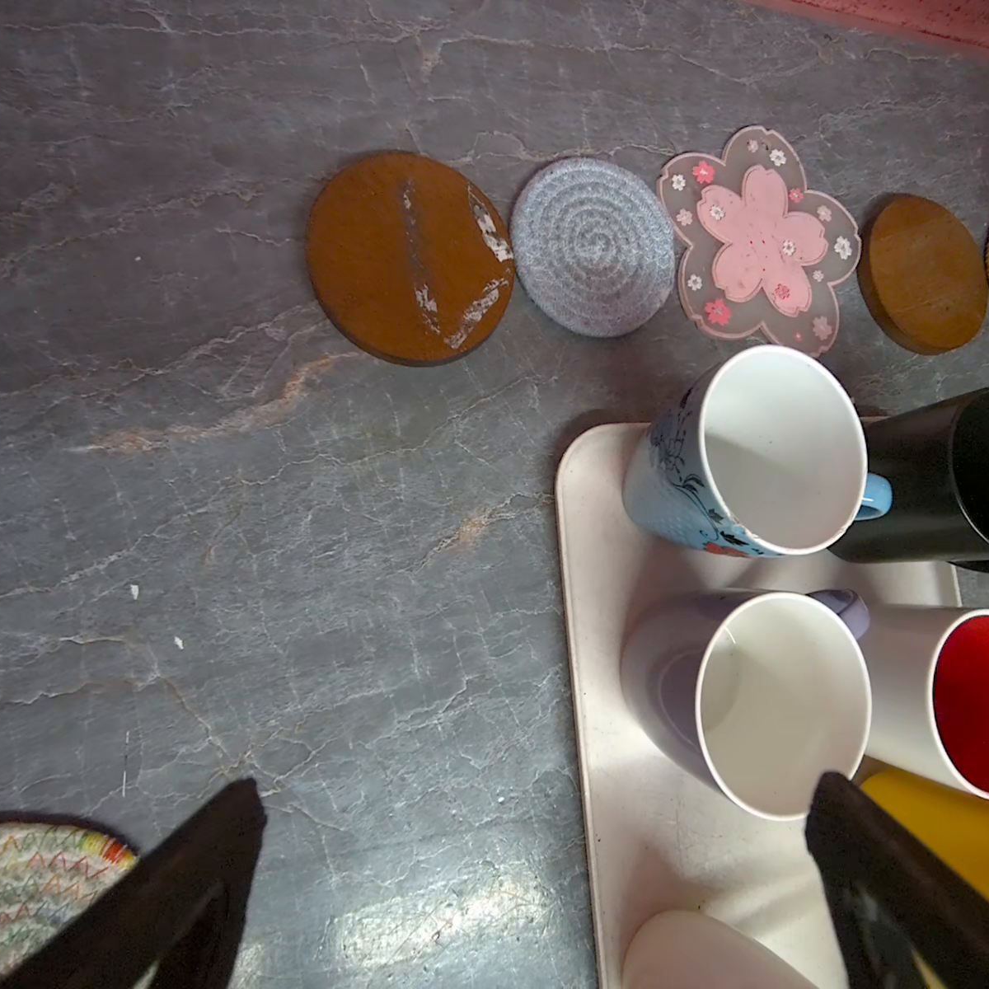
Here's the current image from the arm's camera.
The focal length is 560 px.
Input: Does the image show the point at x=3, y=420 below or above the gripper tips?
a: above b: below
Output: a
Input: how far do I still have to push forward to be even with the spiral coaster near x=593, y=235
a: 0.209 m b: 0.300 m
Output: b
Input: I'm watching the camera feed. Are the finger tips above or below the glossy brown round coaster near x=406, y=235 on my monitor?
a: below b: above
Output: a
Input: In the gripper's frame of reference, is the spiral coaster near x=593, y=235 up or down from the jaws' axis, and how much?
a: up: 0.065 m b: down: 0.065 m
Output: a
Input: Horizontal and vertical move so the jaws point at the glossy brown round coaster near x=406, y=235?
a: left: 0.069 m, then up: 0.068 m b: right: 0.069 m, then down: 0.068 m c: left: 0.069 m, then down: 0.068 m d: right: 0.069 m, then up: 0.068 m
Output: a
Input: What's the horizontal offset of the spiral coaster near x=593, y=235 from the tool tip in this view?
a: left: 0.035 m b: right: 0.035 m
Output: b
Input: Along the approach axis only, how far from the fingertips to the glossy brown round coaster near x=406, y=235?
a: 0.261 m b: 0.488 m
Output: a
